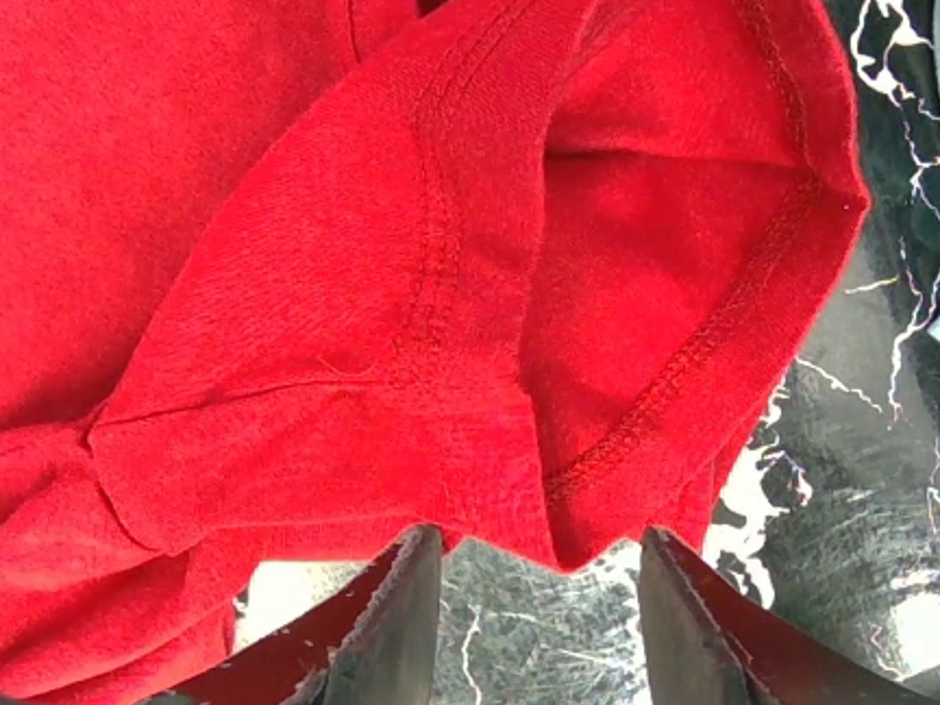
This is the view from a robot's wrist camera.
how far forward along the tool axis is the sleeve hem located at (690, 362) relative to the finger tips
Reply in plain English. Counting only the direction the gripper points, the sleeve hem located at (690, 362) is ahead of the jaw tips by 2.9 in.
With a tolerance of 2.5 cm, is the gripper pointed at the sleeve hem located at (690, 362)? no
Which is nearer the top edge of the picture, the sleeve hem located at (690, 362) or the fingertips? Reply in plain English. The sleeve hem located at (690, 362) is closer to the top edge than the fingertips.
